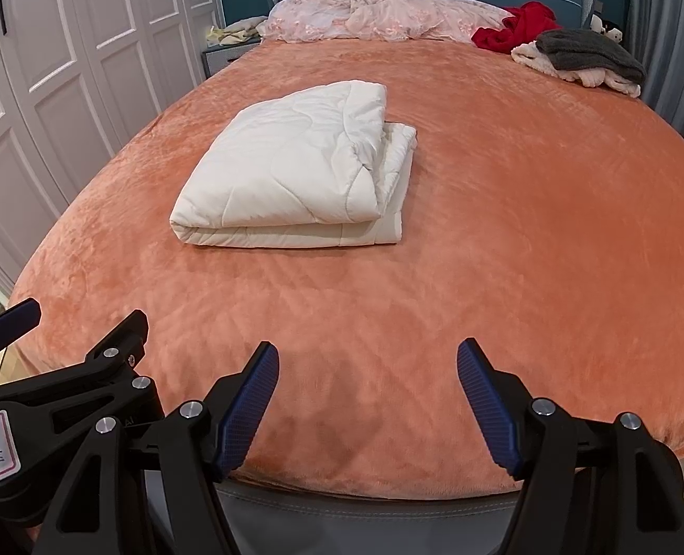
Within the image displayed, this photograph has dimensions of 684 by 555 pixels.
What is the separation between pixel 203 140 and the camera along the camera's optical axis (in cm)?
57.6

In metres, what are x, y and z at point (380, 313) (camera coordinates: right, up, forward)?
(0.036, -0.034, 0.300)

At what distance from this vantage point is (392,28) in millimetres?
1052

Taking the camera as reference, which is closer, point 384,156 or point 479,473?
point 479,473

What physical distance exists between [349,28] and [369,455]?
4.933 feet

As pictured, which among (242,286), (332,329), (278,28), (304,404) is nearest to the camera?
(304,404)

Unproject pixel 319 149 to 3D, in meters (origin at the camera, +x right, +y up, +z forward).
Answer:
(-0.025, 0.131, 0.312)

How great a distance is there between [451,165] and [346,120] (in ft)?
0.602

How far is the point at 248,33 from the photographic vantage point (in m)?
1.428

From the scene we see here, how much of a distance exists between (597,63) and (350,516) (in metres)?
1.351

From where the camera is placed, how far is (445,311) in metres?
0.295

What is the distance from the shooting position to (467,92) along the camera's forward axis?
0.638 metres

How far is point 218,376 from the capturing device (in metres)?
0.275

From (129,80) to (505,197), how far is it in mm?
1656

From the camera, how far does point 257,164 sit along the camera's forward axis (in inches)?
12.50

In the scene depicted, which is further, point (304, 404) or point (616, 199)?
point (616, 199)

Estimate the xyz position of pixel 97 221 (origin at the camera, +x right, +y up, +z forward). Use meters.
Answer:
(-0.435, 0.090, 0.444)

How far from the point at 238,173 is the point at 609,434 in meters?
0.356

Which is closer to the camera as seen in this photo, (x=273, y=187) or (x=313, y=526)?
(x=313, y=526)

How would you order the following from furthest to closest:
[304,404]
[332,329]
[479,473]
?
1. [332,329]
2. [304,404]
3. [479,473]

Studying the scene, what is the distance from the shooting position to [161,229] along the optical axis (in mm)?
412

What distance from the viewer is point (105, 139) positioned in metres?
1.058

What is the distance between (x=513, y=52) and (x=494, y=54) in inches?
3.48
